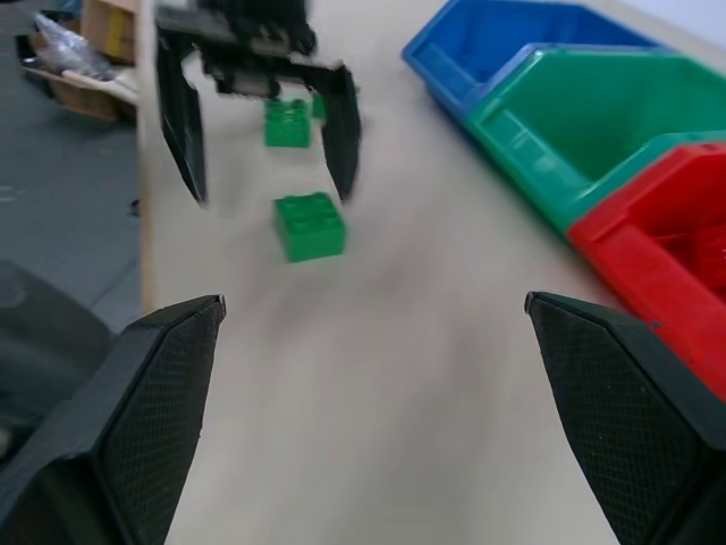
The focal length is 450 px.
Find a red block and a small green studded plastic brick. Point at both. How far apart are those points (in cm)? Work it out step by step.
Red block: at (669, 209), depth ≈ 23.8 cm
Small green studded plastic brick: at (309, 221), depth ≈ 23.1 cm
Offset across the image ≈ 19.2 cm
Depth offset = 23.8 − 23.1 = 0.7 cm
Distance = √(offset across the image² + depth offset²) = √(19.2² + 0.7²) = 19.2 cm
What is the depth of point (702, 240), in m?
0.225
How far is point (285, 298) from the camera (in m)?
0.214
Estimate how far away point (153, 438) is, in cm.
6.6
